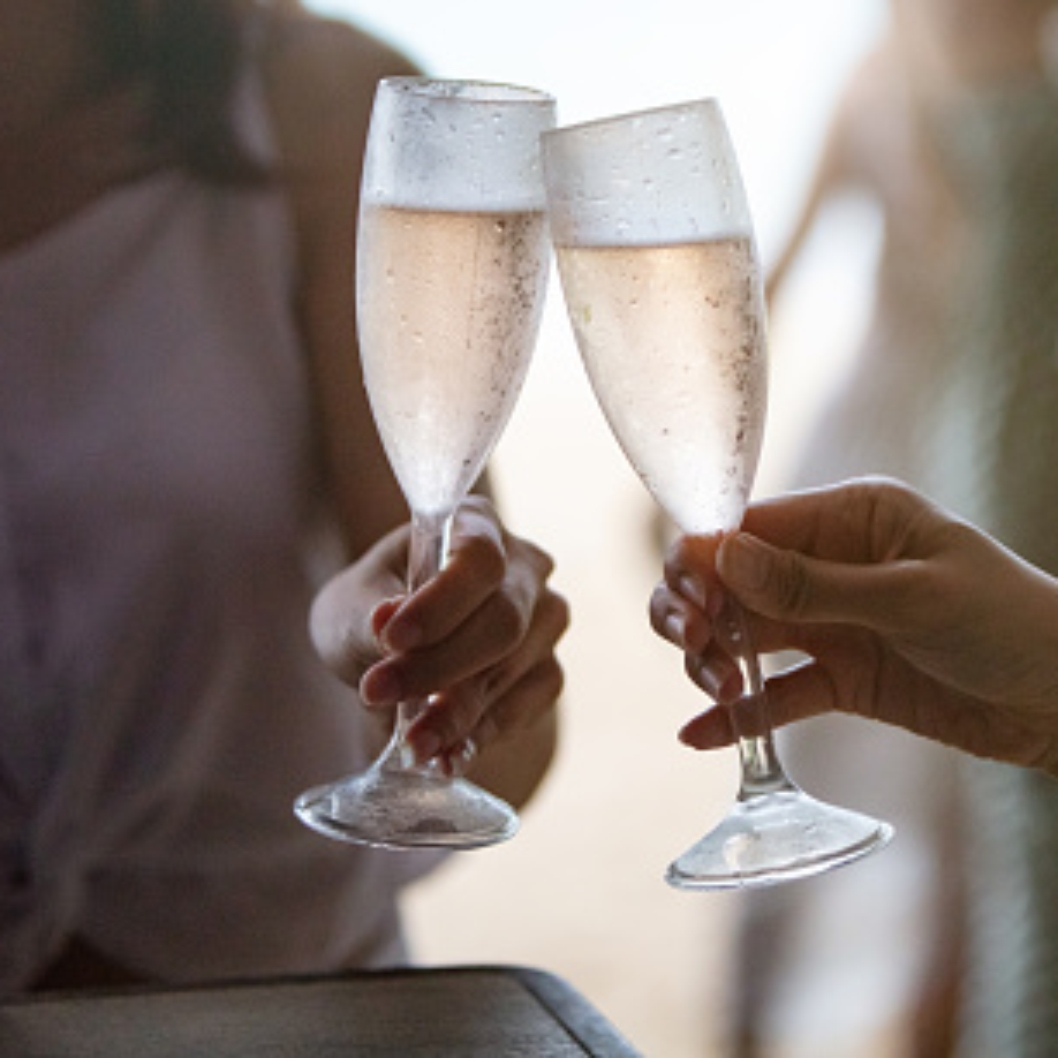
(1) At what distance from the camera does the spot at pixel (427, 627) appear in m? Tell me briefly.
Solution: Close to 0.878 meters.
(2) Could you estimate how far the spot at pixel (399, 330) is from the camera in m? Tell me briefly.
Solution: Roughly 0.869 meters from the viewpoint.
(3) Camera distance of the champagne flute at pixel (689, 413) in m? Tell me briefly.
Solution: 0.842 meters.
